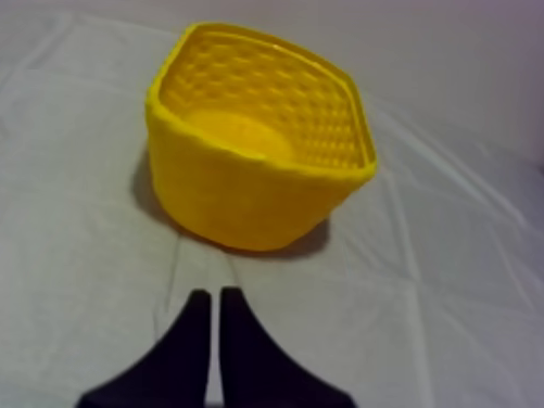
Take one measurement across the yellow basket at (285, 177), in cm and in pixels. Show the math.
Physical span ≈ 16.1 cm
Opposite edges: (146, 98), (359, 186)
Apparent span = √((359 − 146)² + (186 − 98)²) = 230 px
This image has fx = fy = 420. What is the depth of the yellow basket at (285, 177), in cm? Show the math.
Distance from the camera = focal length × physical span ÷ apparent span = 420 × 16.1 ÷ 230 = 29.4 cm
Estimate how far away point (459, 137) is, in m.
0.65
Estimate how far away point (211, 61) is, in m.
0.42
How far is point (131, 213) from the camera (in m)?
0.34
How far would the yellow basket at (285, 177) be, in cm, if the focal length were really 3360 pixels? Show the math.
Distance from the camera = focal length × physical span ÷ apparent span = 3360 × 16.1 ÷ 230 = 235.2 cm
